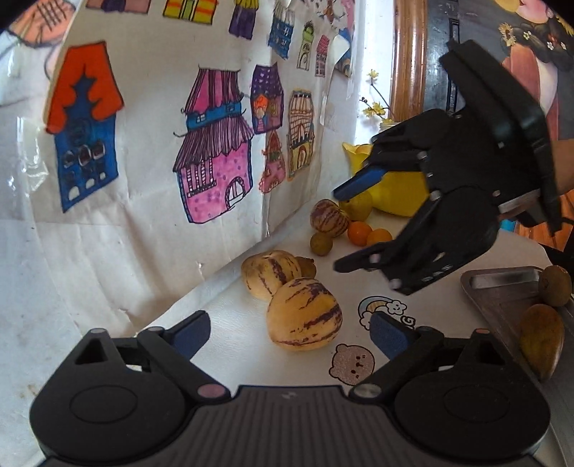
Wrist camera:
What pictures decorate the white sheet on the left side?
It is covered with colorful cartoon-like houses in pink, purple, blue and orange.
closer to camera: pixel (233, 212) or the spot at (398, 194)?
pixel (233, 212)
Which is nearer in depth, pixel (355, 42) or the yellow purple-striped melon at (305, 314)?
yellow purple-striped melon at (305, 314)
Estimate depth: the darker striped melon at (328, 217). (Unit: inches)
12.9
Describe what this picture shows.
Black gripper fingers reach around a round, yellowish-orange striped fruit on a pale patterned surface, with more fruit, a dark tray and another black robot arm nearby.
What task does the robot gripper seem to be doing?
Picking up a round fruit
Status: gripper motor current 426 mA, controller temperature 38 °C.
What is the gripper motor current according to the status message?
The gripper motor current is 426 mA.
